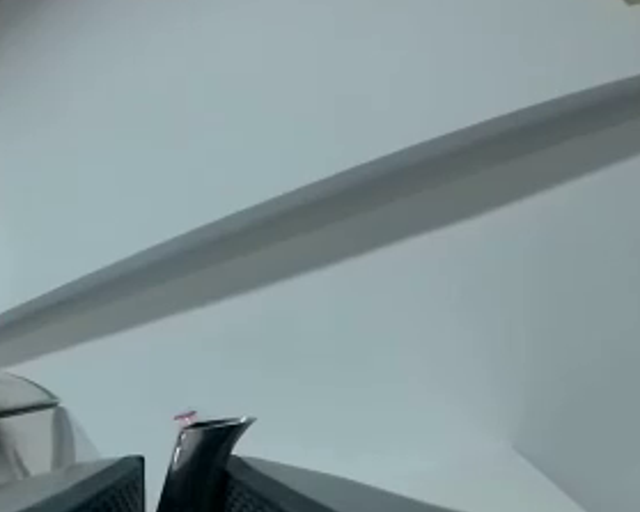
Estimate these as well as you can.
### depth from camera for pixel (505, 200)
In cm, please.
87.9

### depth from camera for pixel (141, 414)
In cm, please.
83.0

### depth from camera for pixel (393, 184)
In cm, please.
90.1

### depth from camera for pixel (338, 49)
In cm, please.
80.1

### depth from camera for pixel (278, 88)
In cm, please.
79.3

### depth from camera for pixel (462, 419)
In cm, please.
79.7

